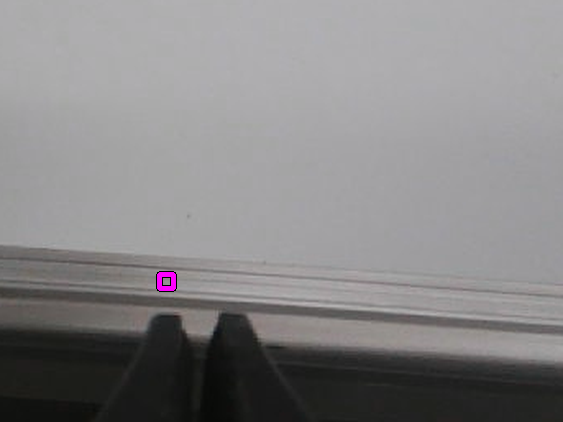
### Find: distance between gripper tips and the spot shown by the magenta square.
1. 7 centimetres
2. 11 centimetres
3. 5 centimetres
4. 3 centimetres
1.

